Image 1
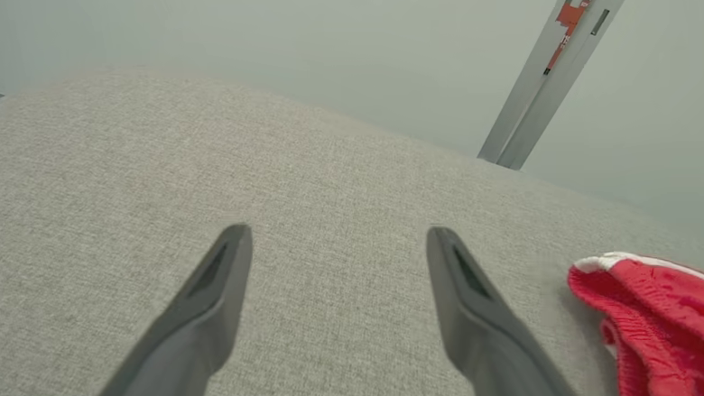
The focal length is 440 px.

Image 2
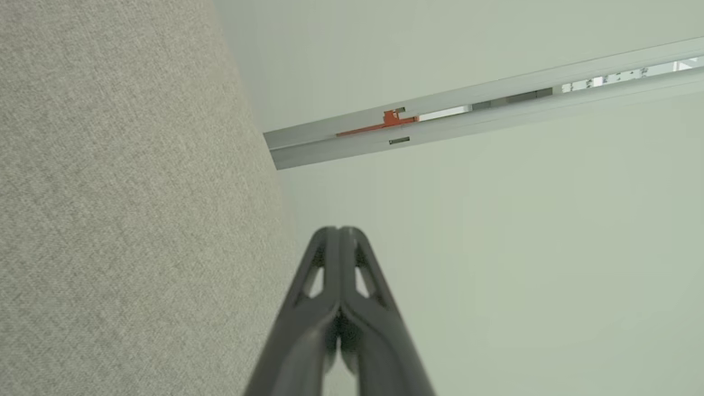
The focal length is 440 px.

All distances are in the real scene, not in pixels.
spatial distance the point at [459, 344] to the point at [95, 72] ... 96.8 centimetres.
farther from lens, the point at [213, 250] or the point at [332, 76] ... The point at [332, 76].
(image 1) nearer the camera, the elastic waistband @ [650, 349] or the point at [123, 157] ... The elastic waistband @ [650, 349].
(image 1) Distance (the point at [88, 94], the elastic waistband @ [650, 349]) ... 40.3 centimetres.
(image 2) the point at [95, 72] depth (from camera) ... 20.9 centimetres.
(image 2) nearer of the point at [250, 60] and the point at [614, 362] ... The point at [250, 60].
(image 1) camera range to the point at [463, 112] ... 71.6 centimetres.
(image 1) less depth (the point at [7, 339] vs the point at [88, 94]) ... The point at [7, 339].
